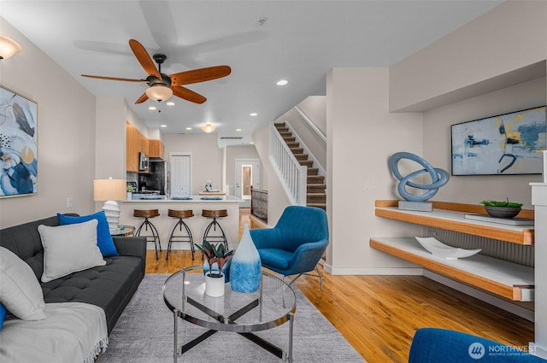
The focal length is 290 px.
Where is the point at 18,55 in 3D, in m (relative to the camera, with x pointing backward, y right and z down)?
(-2.81, -2.50, -1.24)

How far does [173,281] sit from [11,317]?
0.91m

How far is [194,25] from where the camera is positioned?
269 centimetres

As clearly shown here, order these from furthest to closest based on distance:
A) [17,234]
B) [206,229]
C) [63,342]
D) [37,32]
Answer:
[206,229] > [37,32] > [17,234] > [63,342]

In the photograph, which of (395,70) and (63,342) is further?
(395,70)

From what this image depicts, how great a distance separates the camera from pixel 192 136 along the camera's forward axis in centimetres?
945

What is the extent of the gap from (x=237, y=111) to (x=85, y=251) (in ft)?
14.1

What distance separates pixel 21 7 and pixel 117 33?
713 millimetres

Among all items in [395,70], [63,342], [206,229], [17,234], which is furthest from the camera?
[206,229]

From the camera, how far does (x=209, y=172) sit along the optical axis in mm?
9625

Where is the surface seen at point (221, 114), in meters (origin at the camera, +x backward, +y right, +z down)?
(-6.40, -1.15, -1.49)

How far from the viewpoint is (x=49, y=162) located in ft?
11.1

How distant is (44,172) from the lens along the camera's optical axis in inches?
129

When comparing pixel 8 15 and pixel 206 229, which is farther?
pixel 206 229

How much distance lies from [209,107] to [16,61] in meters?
3.19

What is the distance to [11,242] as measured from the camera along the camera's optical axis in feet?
6.87

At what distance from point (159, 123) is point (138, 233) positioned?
3406 millimetres

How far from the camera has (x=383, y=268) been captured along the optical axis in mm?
3885

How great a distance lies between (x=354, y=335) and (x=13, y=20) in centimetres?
404

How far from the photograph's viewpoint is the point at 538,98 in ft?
8.49

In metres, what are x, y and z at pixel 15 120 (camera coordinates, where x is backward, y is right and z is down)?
(-2.70, -2.43, -0.58)

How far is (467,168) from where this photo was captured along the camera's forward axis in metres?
3.22
